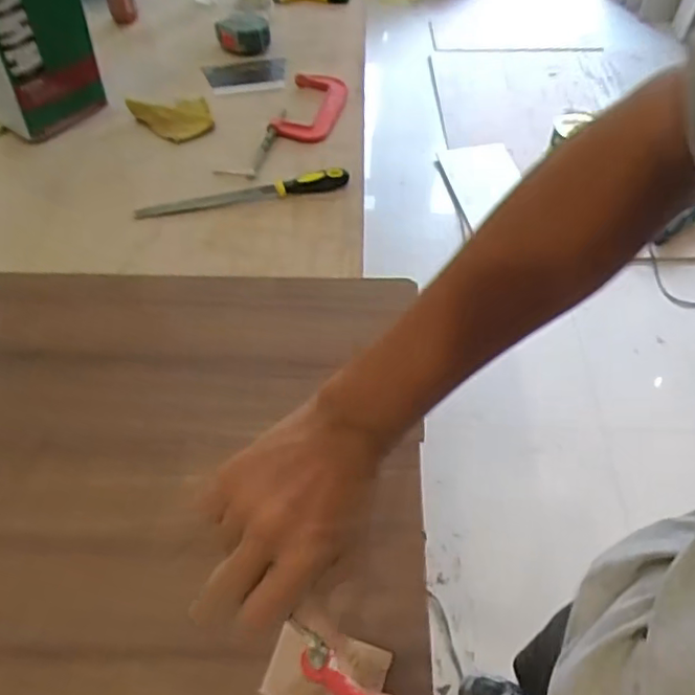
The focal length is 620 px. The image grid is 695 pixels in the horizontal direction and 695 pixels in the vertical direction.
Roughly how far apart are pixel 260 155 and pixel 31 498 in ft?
1.859

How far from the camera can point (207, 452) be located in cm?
62.3

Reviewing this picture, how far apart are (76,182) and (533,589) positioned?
1.143 meters

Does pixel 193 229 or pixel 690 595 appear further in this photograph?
pixel 193 229

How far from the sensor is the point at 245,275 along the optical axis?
2.604 feet

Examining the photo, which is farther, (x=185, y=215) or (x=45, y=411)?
(x=185, y=215)

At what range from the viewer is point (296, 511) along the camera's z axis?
13.39 inches

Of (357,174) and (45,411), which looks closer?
(45,411)

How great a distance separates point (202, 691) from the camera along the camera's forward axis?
19.68 inches

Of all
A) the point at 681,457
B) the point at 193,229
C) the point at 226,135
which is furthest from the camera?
the point at 681,457

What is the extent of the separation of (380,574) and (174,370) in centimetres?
31.7

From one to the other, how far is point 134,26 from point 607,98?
1.892 meters

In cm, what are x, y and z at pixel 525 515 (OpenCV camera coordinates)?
(40.3, 37.9, 139.7)

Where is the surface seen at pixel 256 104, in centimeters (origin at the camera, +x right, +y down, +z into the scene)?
(-14.8, -39.8, 101.2)

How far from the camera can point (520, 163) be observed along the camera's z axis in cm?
205.4

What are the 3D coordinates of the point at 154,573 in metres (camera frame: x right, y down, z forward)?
(-0.170, 0.199, 0.545)

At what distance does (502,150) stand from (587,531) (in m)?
1.264

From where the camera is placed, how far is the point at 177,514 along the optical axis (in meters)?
0.576

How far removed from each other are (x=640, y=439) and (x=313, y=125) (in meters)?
1.053

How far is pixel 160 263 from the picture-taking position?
824mm

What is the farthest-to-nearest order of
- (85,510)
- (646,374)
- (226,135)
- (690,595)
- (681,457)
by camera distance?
(646,374)
(681,457)
(226,135)
(85,510)
(690,595)

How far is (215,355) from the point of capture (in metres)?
0.697

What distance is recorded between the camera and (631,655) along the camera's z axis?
1.286ft
